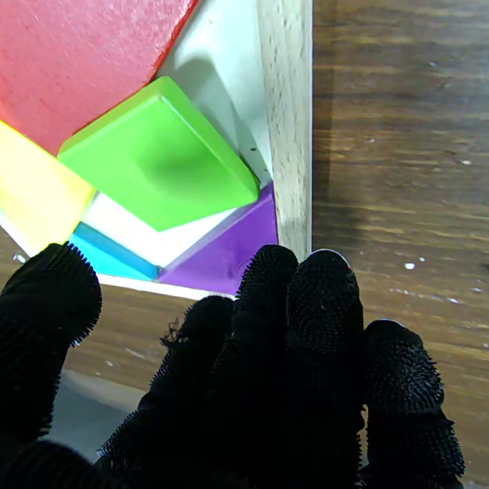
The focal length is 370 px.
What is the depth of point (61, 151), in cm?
13.0
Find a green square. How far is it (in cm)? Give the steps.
Pixel: (151, 153)
Opposite edges: (108, 111), (200, 218)
Apparent size = sqrt((200 - 108)^2 + (218 - 111)^2) = 141 px
Real size: about 4.7 cm
Distance = focal length * real size / apparent size = 370 * 4.7 / 141 = 12.3 cm
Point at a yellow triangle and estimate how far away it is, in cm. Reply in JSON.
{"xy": [40, 194], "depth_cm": 16.1}
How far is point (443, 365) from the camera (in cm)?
19.0
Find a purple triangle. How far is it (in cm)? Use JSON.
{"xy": [209, 267], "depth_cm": 17.1}
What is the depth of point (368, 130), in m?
0.103
